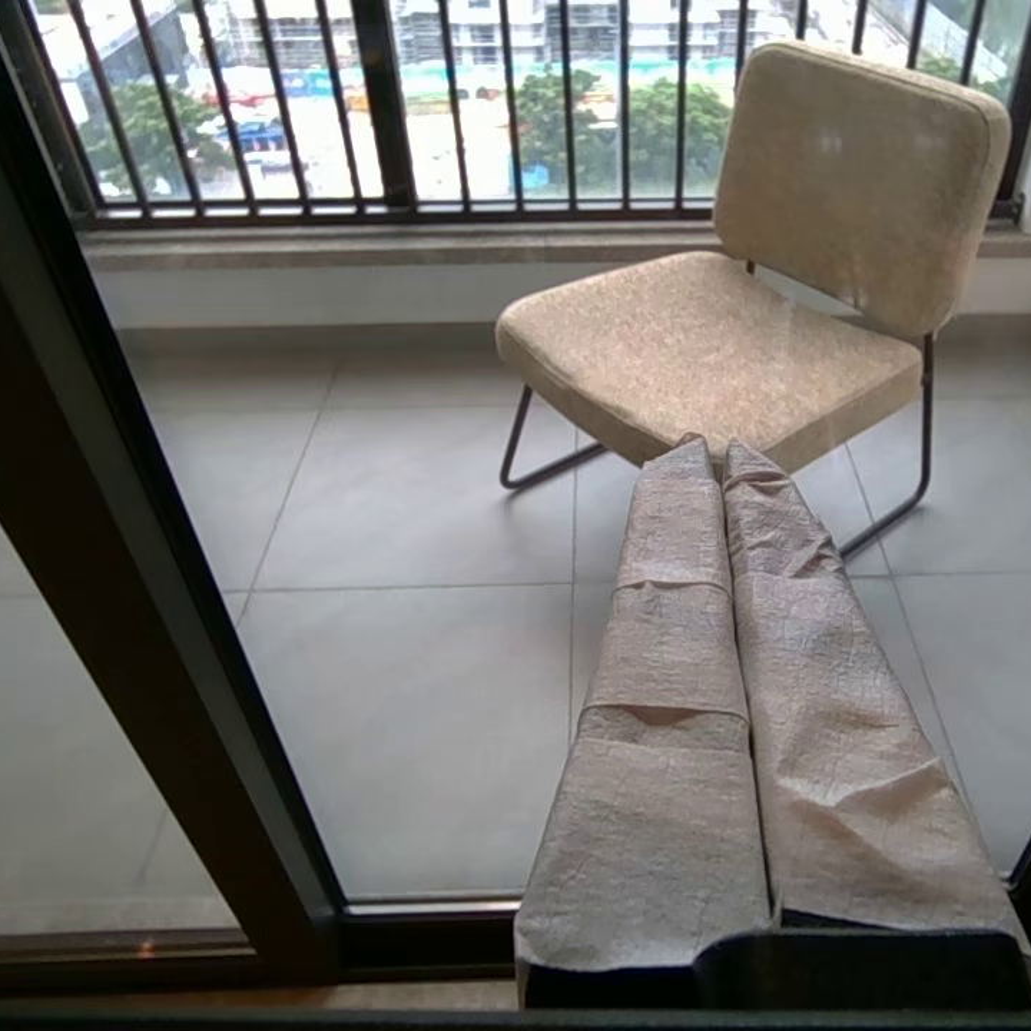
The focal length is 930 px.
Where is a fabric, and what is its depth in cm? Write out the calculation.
Position in the image: (868, 148)
Edge pixels: (818, 289), (890, 68)
Size in the image = sqrt((890 - 818)^2 + (289 - 68)^2) = 232 px
Actual size: about 38.6 cm
Distance = focal length * actual size / size in the image = 930 * 38.6 / 232 = 154.7 cm
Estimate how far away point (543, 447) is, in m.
2.002
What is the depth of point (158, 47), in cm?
190.4
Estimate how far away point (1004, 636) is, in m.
1.594
